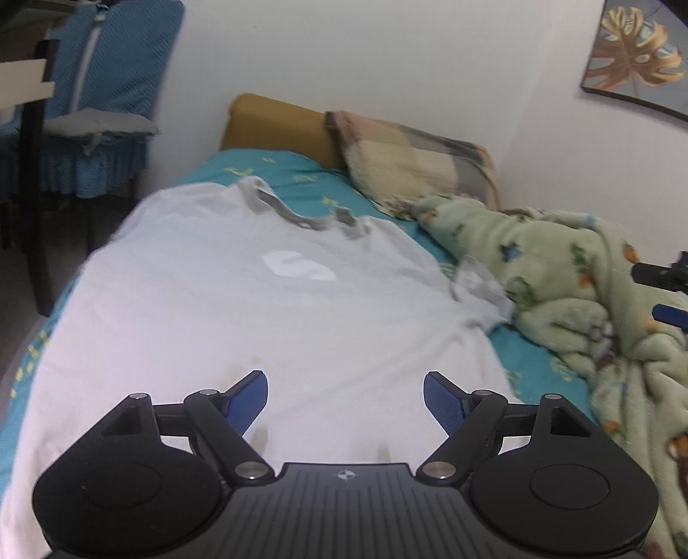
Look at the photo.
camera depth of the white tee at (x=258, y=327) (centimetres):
29
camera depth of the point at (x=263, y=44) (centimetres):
85
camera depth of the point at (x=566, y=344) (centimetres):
51
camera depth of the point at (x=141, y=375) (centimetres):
21
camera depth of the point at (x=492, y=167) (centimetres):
111
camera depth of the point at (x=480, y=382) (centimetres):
32
